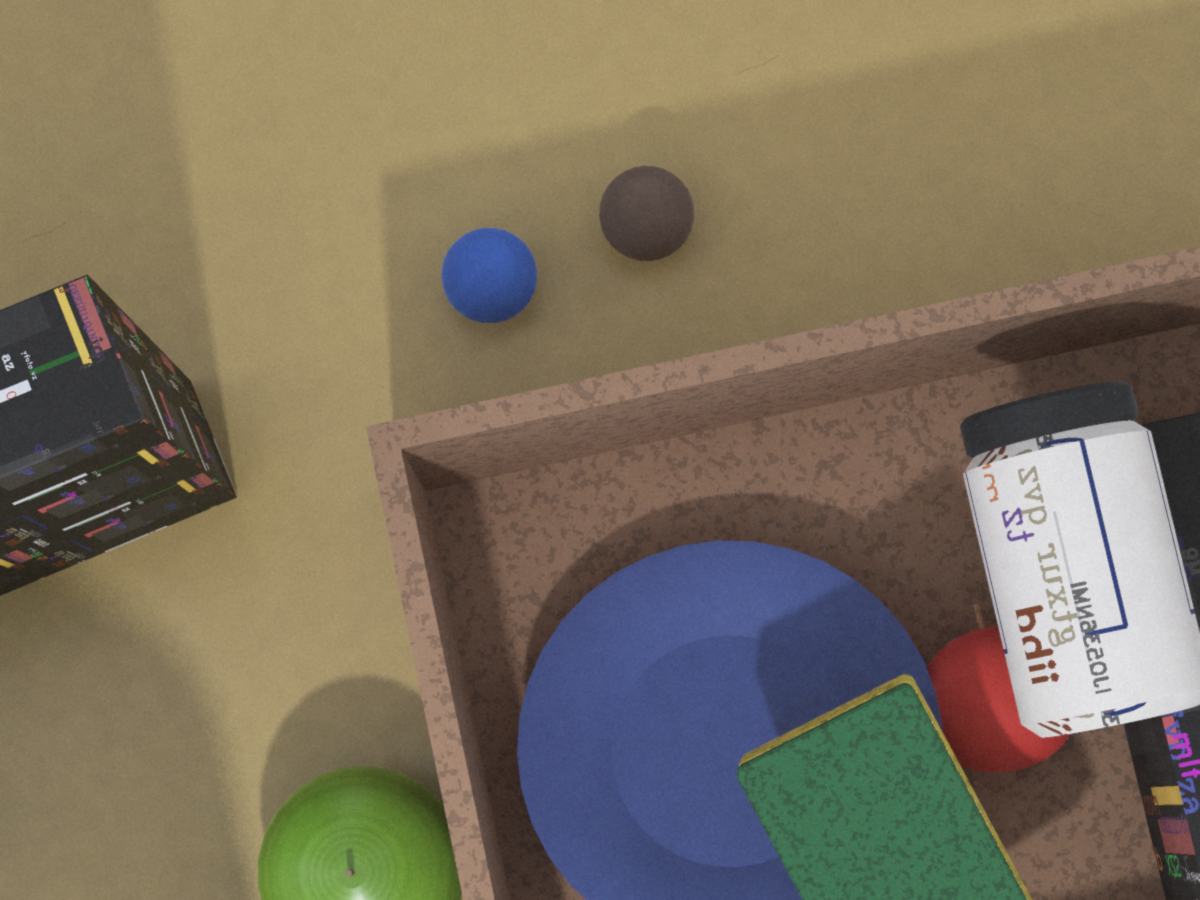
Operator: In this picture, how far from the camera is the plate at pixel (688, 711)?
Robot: 37.3 inches
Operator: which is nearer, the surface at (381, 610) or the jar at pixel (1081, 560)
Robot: the jar at pixel (1081, 560)
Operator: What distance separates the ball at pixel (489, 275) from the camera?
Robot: 38.1 inches
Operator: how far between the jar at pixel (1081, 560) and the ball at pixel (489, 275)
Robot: 10.7 inches
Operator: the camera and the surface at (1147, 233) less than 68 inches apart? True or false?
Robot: true
